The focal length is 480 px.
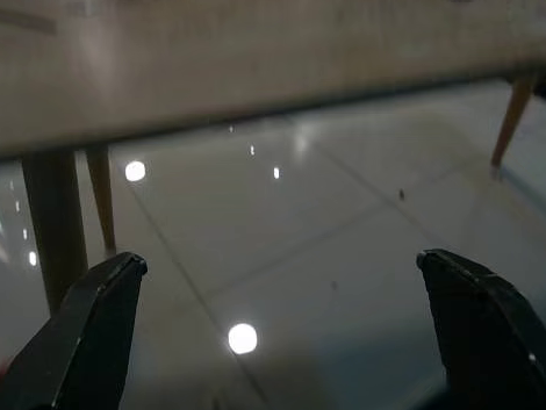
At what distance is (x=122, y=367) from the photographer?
0.283 feet

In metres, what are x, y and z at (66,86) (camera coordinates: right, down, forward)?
(-0.163, -0.094, 0.367)

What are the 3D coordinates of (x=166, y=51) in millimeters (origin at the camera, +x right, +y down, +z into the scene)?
(-92, -133, 408)

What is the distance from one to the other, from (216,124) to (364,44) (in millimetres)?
148

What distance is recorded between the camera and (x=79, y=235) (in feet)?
1.540

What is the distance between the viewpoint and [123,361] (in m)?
0.087

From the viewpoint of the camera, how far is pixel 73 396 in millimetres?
67

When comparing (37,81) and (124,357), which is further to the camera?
(37,81)

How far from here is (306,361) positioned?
864mm

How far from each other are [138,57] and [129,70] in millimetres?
24

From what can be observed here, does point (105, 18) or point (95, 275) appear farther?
point (105, 18)

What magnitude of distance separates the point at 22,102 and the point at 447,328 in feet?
1.152

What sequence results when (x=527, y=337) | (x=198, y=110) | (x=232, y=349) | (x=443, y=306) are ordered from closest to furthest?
(x=527, y=337)
(x=443, y=306)
(x=198, y=110)
(x=232, y=349)

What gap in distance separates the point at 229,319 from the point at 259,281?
107mm

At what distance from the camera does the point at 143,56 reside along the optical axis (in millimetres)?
405

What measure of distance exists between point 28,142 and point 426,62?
0.935 feet

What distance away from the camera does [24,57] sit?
407mm

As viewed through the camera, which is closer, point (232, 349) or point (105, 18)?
point (105, 18)

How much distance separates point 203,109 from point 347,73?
0.109 meters

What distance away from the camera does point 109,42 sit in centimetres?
43.0

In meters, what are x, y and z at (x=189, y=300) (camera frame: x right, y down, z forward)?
(-0.171, 0.195, 0.970)

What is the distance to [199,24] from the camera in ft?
1.485

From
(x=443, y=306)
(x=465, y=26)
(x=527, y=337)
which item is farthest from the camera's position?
(x=465, y=26)
